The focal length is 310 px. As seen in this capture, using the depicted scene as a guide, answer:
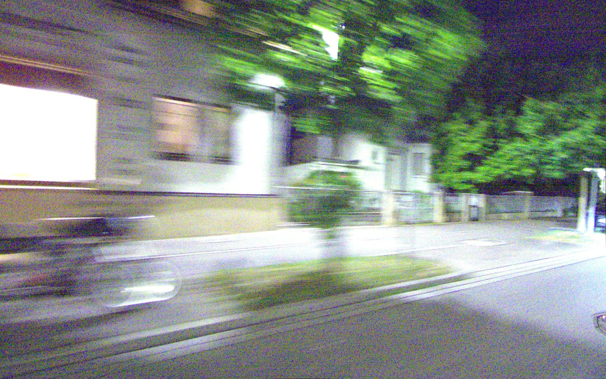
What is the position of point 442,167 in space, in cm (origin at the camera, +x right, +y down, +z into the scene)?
(772, -131, 1745)

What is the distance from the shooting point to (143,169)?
7.34m

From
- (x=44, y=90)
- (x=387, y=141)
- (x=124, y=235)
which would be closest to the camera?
(x=124, y=235)

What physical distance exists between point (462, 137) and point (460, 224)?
4364 mm

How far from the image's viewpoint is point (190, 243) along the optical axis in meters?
7.07

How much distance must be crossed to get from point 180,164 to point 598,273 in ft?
29.7

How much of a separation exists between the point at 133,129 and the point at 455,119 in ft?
43.1

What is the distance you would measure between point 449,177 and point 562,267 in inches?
389

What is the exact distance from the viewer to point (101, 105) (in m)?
6.86

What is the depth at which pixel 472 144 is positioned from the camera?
13555mm

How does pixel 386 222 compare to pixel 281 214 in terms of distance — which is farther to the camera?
pixel 386 222

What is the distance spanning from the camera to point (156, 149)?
7439 millimetres

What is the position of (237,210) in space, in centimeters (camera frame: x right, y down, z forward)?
(-185, 49, 846)

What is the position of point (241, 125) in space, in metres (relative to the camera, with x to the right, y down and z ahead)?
(-1.74, -1.73, 8.51)

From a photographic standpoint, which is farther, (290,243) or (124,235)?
(290,243)

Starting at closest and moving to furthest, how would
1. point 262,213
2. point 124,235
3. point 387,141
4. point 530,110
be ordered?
point 124,235 → point 387,141 → point 262,213 → point 530,110

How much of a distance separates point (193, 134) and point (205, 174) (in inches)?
40.4

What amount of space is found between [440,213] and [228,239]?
31.3 ft

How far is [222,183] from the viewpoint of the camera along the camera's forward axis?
8307 millimetres

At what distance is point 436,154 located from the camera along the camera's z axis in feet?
58.0

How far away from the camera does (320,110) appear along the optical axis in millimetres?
5199

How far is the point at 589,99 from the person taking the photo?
1033cm

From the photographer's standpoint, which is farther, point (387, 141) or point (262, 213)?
point (262, 213)
